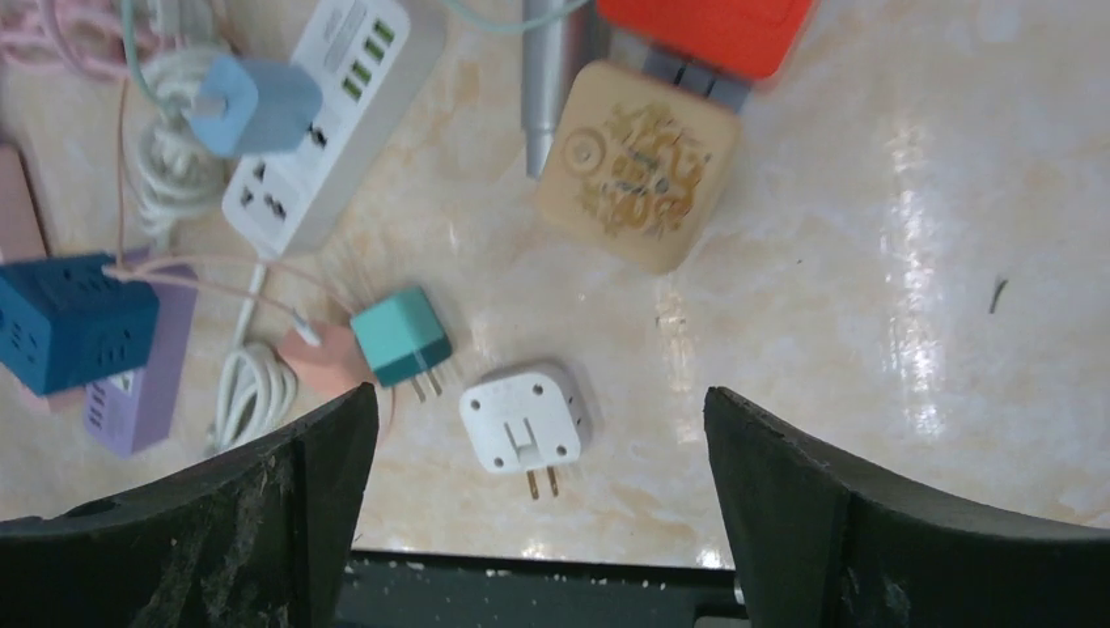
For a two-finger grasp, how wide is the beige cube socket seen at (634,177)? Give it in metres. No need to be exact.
0.06 m

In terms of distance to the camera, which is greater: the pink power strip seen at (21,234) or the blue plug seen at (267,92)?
the pink power strip

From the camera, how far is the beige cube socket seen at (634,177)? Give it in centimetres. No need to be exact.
18 cm

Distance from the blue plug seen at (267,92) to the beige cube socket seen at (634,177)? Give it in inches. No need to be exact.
7 in

